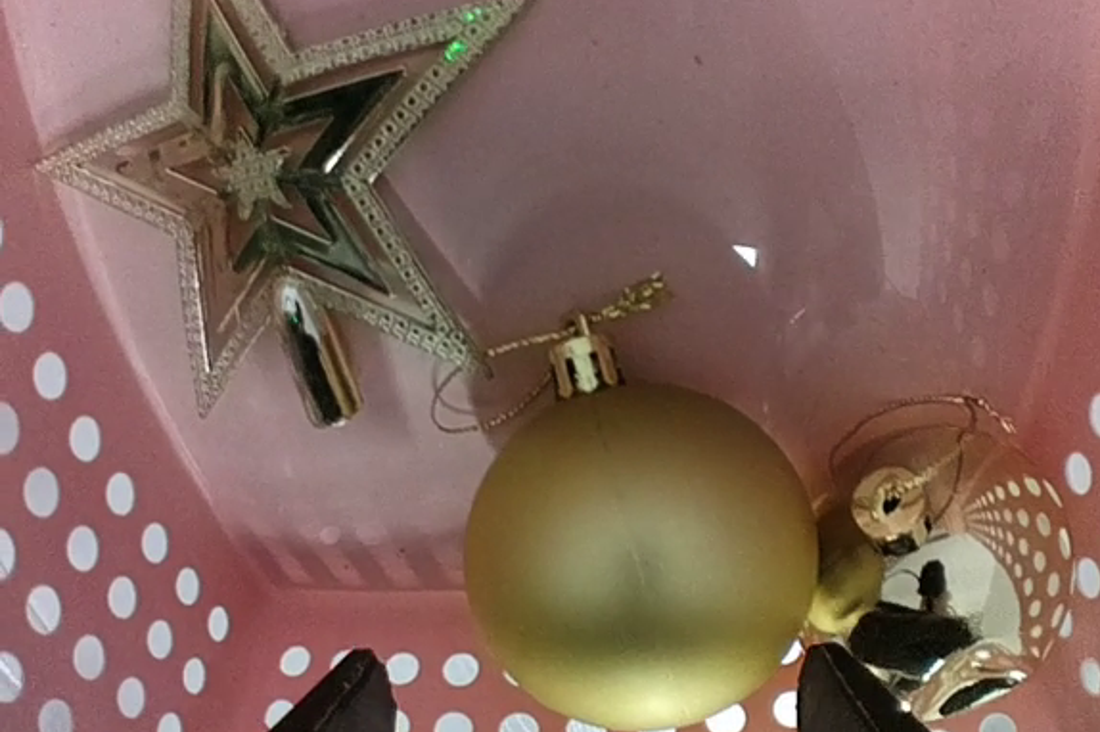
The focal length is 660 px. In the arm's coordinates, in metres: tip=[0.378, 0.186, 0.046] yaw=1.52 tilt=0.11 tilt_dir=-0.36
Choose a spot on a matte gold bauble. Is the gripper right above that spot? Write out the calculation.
Matte gold bauble: pixel (641, 547)
Going straight down, the gripper lands at: (595, 687)
Gap right in the image: about 0.007 m
Gap up in the image: about 0.025 m
Image right, in the arm's axes = (cos(yaw), sin(yaw)) = (cos(1.52), sin(1.52)) = (0.051, 0.999)
Image up, in the arm's axes = (-sin(yaw), cos(yaw)) = (-0.999, 0.051)
Move = gap right * image right + gap up * image up = 0.007 * (0.051, 0.999) + 0.025 * (-0.999, 0.051) = (-0.025, 0.008) m
New position = tip + move = (0.378, 0.186) + (-0.025, 0.008) = (0.353, 0.194) m
Length of the move = sqrt((-0.025)^2 + 0.008^2) = 0.026 m
Lined up (within 0.02 m)? 0.026 >= 0.02, so no
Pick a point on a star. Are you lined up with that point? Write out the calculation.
Star: pixel (265, 150)
Going straight down, the gripper lands at: (595, 687)
Gap right in the image: about -0.052 m
Gap up in the image: about 0.072 m
Image right, in the arm's axes = (cos(yaw), sin(yaw)) = (cos(1.52), sin(1.52)) = (0.051, 0.999)
Image up, in the arm's axes = (-sin(yaw), cos(yaw)) = (-0.999, 0.051)
Move = gap right * image right + gap up * image up = -0.052 * (0.051, 0.999) + 0.072 * (-0.999, 0.051) = (-0.075, -0.048) m
New position = tip + move = (0.378, 0.186) + (-0.075, -0.048) = (0.303, 0.138) m
Length of the move = sqrt((-0.075)^2 + (-0.048)^2) = 0.089 m
Lined up (within 0.02 m)? 0.089 >= 0.02, so no
